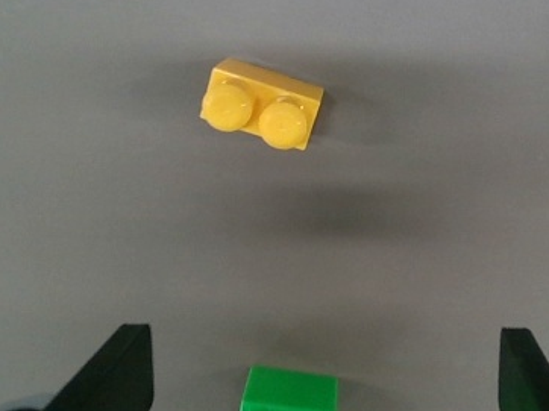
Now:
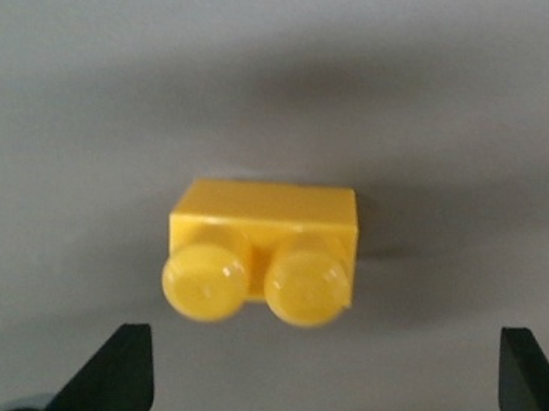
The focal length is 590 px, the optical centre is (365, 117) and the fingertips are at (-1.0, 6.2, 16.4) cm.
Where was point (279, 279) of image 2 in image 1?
[269, 117]
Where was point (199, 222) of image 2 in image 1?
[228, 75]
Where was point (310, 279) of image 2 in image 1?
[287, 120]
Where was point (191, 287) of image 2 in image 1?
[218, 107]
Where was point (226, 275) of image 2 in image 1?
[241, 106]
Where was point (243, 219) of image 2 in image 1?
[254, 80]
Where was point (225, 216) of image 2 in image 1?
[243, 76]
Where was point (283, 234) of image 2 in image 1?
[276, 95]
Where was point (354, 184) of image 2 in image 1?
[324, 85]
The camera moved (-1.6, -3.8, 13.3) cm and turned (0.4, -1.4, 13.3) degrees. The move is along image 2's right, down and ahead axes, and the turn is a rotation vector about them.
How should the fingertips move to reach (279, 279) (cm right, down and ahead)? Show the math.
Match in image 1: (269, 117)
Lens distortion: small
Without the rotation = (269, 117) rotated by (-0.4, 1.4, -13.3) degrees = (287, 141)
Parallax in y = 141 - 279 = -138 px
Pixels from centre = 141 - 117 = 24 px
Depth = (focal length * move down - pixels from centre * move ahead) / parallax = (590 * (-3.8) - 24 * 13.3) / (-138) = (-2242 - 319.2) / (-138) = -2561.2 / (-138) = 18.6 cm
Right of the camera = (x - centre x) * depth / focal length = (279 - 365) * 18.6 / 590 = -2.7 cm
Down from the camera = (y - centre y) * depth / focal length = (279 - 117) * 18.6 / 590 = 5.1 cm
Offset = (right, down, depth) - fingertips = (-2.7, 5.1, 18.6) - (-1.0, 6.2, 16.4) = (-1.7, -1.1, 2.2) cm
Between the fingers? no
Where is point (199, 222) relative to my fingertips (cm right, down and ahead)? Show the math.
Match in image 1: (228, 75)
Lens distortion: small
Without the rotation = (228, 75) rotated by (-0.4, 1.4, -13.3) degrees = (238, 110)
Parallax in y = 110 - 222 = -112 px
Pixels from centre = 110 - 117 = -7 px
Depth = (focal length * move down - pixels from centre * move ahead) / parallax = (590 * (-3.8) - (-7) * 13.3) / (-112) = (-2242 - (-93.1)) / (-112) = -2148.9 / (-112) = 19.2 cm
Right of the camera = (x - centre x) * depth / focal length = (199 - 365) * 19.2 / 590 = -5.4 cm
Down from the camera = (y - centre y) * depth / focal length = (222 - 117) * 19.2 / 590 = 3.4 cm
Offset = (right, down, depth) - fingertips = (-5.4, 3.4, 19.2) - (-1.0, 6.2, 16.4) = (-4.4, -2.8, 2.8) cm
Between the fingers? no
